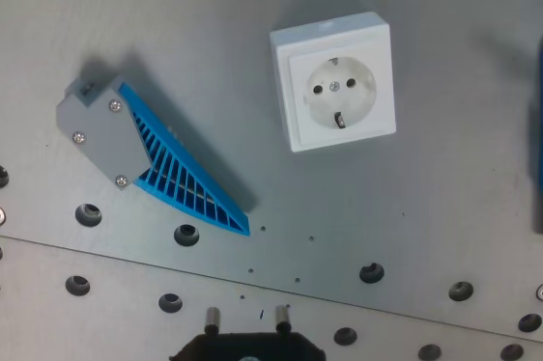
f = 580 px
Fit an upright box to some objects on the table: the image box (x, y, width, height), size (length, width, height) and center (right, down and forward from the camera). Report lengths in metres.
- white power socket: [271, 13, 125, 140], [0.063, 0.062, 0.051], [0.034, -0.059, 0.356] m
- blue plastic part: [119, 83, 131, 153], [0.118, 0.035, 0.034], [-0.064, -0.007, 0.381] m

